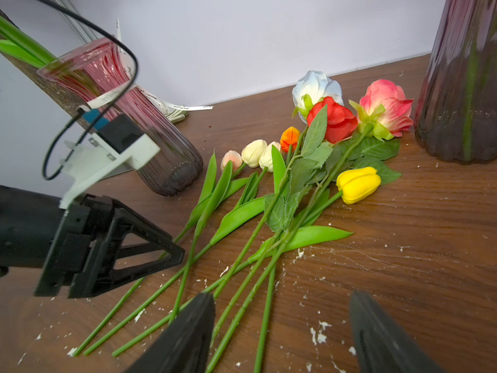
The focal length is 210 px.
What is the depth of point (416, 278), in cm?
17.6
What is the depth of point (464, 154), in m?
0.22
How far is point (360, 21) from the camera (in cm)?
42.8
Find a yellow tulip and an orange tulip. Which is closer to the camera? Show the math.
Yellow tulip: at (358, 182), depth: about 22.8 cm
Orange tulip: at (289, 137), depth: about 32.8 cm
Comparison: 22.8 < 32.8
Closer: yellow tulip
